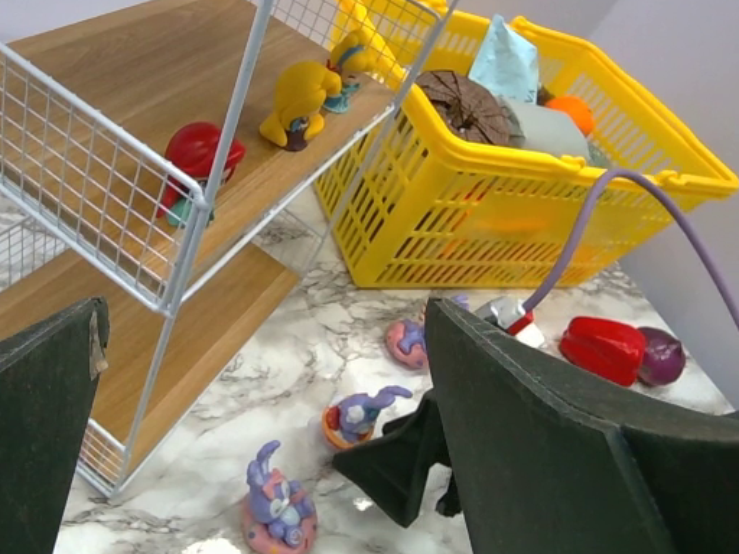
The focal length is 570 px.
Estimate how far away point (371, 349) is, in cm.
61.0
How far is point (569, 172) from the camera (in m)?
0.521
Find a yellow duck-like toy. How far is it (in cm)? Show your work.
Position in the image: (305, 84)
Endpoints: (279, 146), (319, 63)
Span in pixels = √((319 - 279)² + (146 - 63)²) = 92 px
Real span ≈ 5.6 cm
Distance from the camera = focal length × real span / span in pixels = 570 × 5.6 / 92 = 34.7 cm
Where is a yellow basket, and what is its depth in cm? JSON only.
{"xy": [446, 211], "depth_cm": 55.9}
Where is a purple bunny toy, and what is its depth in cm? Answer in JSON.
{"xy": [279, 514], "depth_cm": 42.0}
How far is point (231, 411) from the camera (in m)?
0.504
